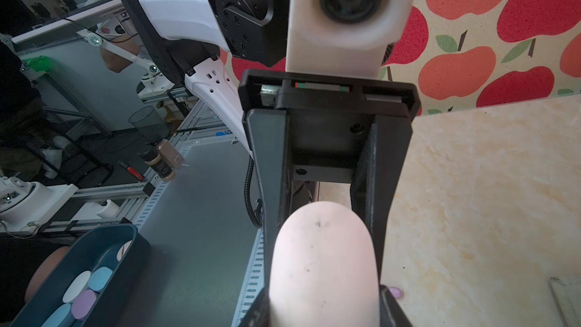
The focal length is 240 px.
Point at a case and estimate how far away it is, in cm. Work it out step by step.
Position in the image: (323, 284)
Opposite edges: (269, 294), (379, 291)
Size in pixels = √((379 - 269)² + (294 - 291)²) = 110 px
Actual size ≈ 3.8 cm
Distance = focal length · actual size / size in pixels = 240 · 3.8 / 110 = 8.3 cm
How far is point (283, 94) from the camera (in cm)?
12.0
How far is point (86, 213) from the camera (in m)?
0.69
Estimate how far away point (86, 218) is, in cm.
67.2
